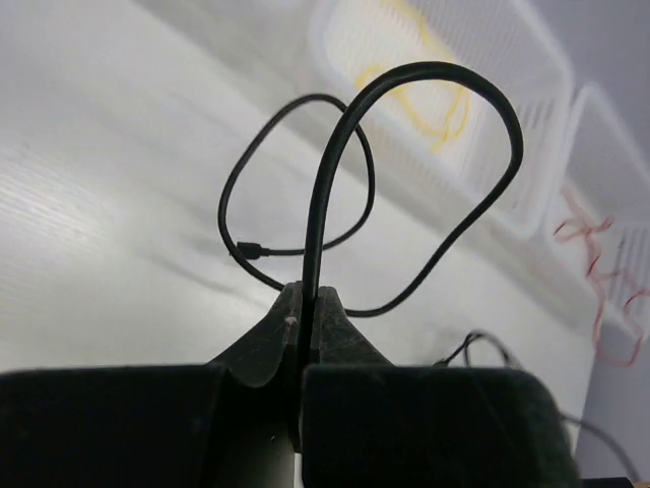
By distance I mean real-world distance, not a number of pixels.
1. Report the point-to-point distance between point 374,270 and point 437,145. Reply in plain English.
Roughly 19.2 centimetres.
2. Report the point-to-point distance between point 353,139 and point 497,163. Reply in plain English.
Roughly 21.4 centimetres.
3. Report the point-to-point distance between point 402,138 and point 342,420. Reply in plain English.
Roughly 35.3 centimetres.
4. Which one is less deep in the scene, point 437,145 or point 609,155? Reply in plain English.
It looks like point 437,145 is nearer.
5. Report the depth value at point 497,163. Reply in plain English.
Around 53.4 centimetres.
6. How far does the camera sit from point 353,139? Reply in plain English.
I'd estimate 45.6 centimetres.
